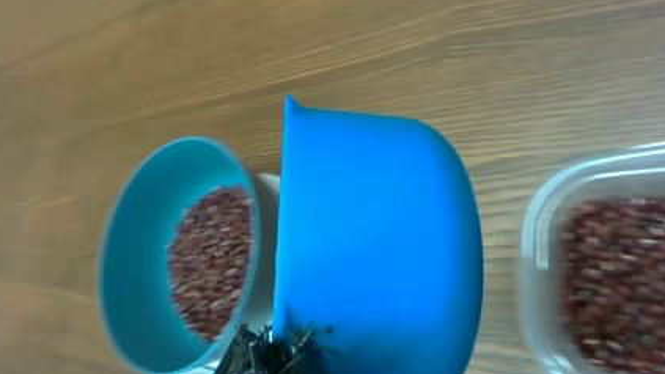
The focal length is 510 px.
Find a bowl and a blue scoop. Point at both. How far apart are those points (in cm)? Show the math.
Bowl: at (192, 165), depth ≈ 40.6 cm
Blue scoop: at (378, 256), depth ≈ 10.5 cm
Offset across the image ≈ 9.7 cm
Depth offset = 40.6 - 10.5 = 30.1 cm
Straight-line distance = sqrt(offset across the image^2 + depth offset^2) = sqrt(9.7^2 + 30.1^2) = 31.6 cm
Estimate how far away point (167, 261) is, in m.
0.433
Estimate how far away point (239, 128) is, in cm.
50.0
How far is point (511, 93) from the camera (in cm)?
34.3
